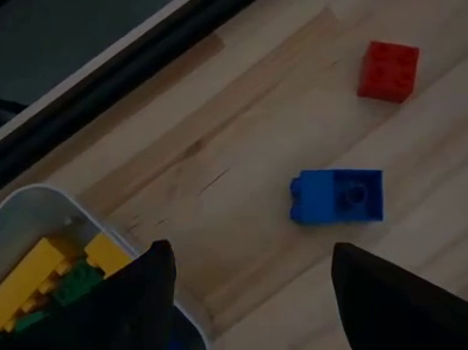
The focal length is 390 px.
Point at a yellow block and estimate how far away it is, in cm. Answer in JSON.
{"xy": [29, 282], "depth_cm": 23.6}
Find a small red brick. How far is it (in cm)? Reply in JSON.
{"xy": [390, 70], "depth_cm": 25.2}
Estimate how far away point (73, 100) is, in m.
0.275
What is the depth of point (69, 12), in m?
1.275
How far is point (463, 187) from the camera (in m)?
0.255
